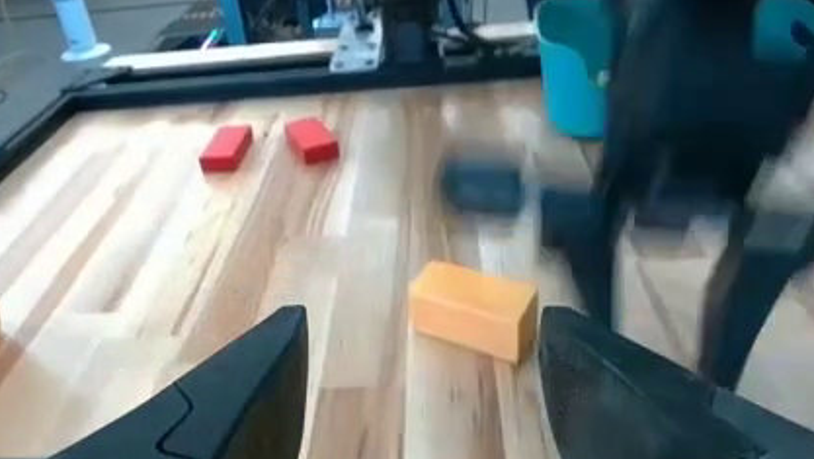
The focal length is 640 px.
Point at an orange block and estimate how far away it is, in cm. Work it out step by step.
Position in the image: (473, 309)
Opposite edges: (463, 348), (482, 272)
Apparent size = sqrt((482 - 463)**2 + (348 - 272)**2) = 78 px
Actual size ~ 4.0 cm
Distance from the camera = focal length * actual size / apparent size = 640 * 4.0 / 78 = 32.8 cm
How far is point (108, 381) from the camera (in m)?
0.34
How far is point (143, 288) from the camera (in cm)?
40.1
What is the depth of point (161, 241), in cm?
44.6
